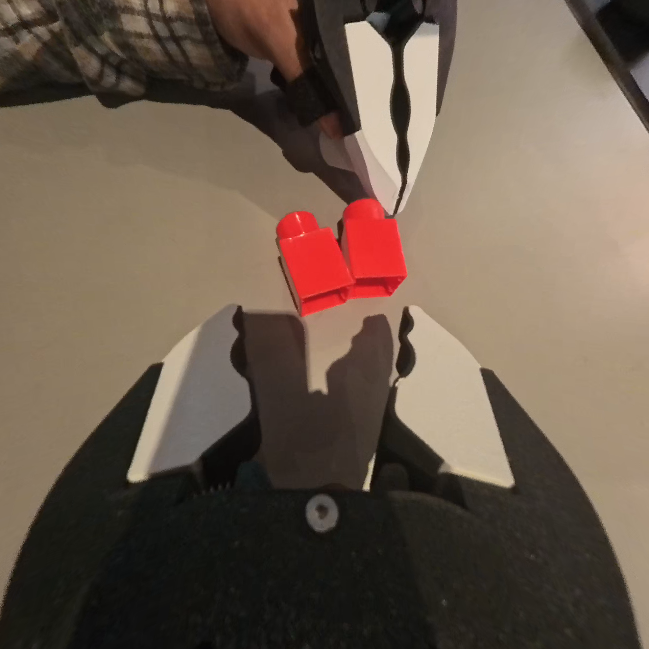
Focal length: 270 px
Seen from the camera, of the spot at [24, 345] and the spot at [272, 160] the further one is the spot at [272, 160].
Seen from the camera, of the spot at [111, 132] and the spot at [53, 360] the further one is the spot at [111, 132].
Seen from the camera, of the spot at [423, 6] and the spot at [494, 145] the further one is the spot at [494, 145].
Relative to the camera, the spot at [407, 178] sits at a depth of 16.8 centimetres.
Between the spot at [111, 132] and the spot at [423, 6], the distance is 21.8 centimetres.
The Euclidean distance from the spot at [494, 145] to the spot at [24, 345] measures 36.1 centimetres.
